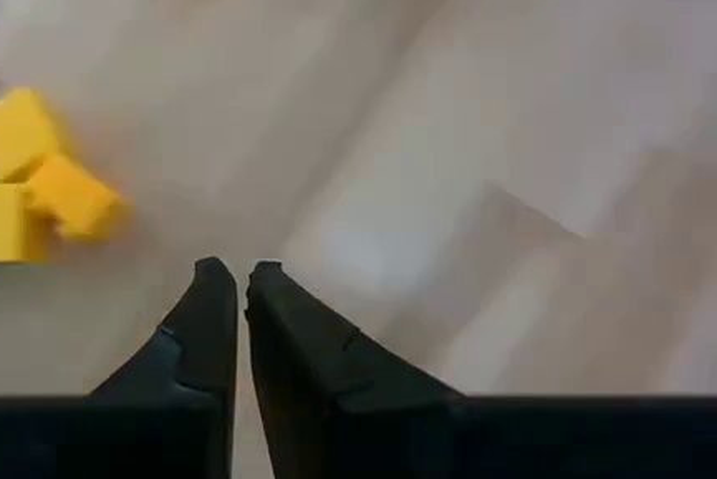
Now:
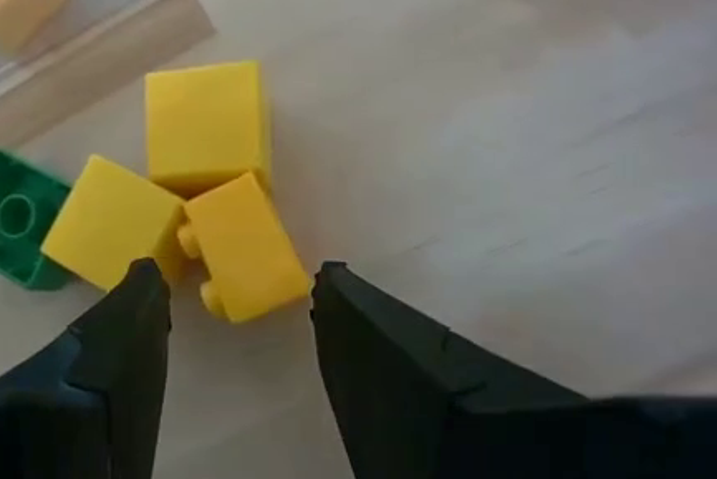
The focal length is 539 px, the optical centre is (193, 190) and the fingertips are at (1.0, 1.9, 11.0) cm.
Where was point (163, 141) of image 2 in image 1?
out of view
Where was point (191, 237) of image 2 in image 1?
[41, 204]
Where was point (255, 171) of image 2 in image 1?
[58, 147]
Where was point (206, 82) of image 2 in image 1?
[5, 109]
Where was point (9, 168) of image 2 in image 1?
out of view
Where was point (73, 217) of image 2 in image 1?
out of view
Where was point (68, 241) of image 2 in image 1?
out of view
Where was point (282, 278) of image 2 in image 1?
[99, 199]
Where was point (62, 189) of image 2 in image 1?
out of view
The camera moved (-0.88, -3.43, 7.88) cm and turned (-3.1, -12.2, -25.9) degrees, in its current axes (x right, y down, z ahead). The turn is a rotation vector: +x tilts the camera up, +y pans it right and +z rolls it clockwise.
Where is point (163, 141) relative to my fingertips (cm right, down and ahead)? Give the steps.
Match in image 1: out of view, so can't triangulate
Estimated depth ≈ 14.0 cm
Right of the camera = (x − centre x) × depth / focal length = (163 − 193) × 14.0 / 539 = -0.8 cm
Down from the camera = (y − centre y) × depth / focal length = (141 − 190) × 14.0 / 539 = -1.3 cm
From the fingertips = (right, down, depth) − fingertips = (-0.8, -1.3, 14.0) − (1.0, 1.9, 11.0) = (-1.8, -3.2, 3.0) cm
Between the fingers? no
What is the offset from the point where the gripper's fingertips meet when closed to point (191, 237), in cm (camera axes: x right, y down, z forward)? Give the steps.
Match in image 1: (41, 204)
Lens distortion: small
With the camera's turn undone = (41, 204) rotated by (3.1, 12.2, 25.9) degrees = (171, 135)
Parallax in y = 135 − 237 = -102 px
Pixels from centre = 135 − 190 = -55 px
Depth = (focal length × move down − pixels from centre × move ahead) / parallax = (539 × (-3.43) − (-55) × 7.88) / (-102) = (-1848.77 − (-433.4)) / (-102) = -1415.37 / (-102) = 13.9 cm
Right of the camera = (x − centre x) × depth / focal length = (191 − 193) × 13.9 / 539 = -0.1 cm
Down from the camera = (y − centre y) × depth / focal length = (237 − 190) × 13.9 / 539 = 1.2 cm
From the fingertips = (right, down, depth) − fingertips = (-0.1, 1.2, 13.9) − (1.0, 1.9, 11.0) = (-1.1, -0.7, 2.9) cm
Between the fingers? no
